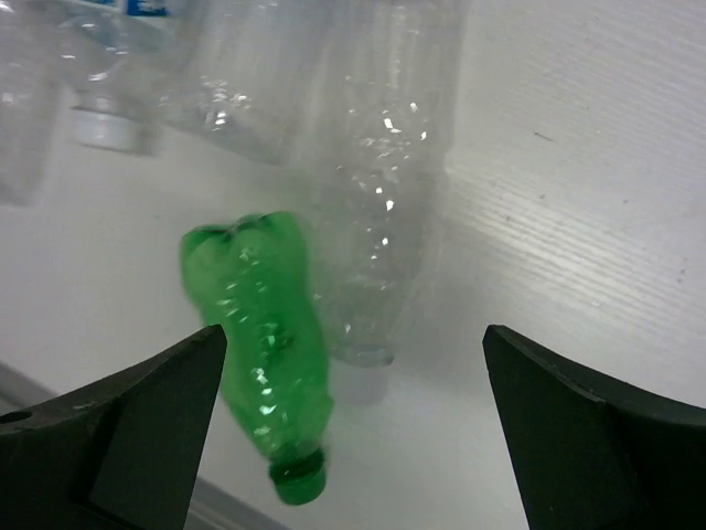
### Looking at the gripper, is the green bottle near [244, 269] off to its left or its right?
Left

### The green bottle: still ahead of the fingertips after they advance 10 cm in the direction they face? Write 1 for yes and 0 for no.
0

